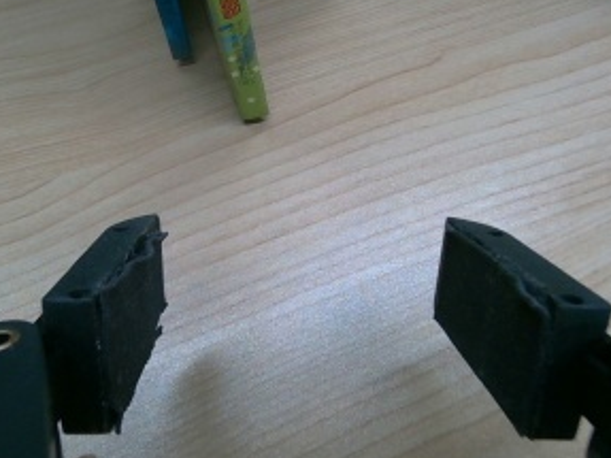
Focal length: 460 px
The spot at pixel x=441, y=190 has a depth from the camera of 150 millimetres.
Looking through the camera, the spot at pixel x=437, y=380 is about 114 millimetres away.
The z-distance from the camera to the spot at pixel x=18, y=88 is 180 millimetres.
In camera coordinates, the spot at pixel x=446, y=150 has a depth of 160 millimetres.
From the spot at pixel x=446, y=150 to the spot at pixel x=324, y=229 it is 53 millimetres.
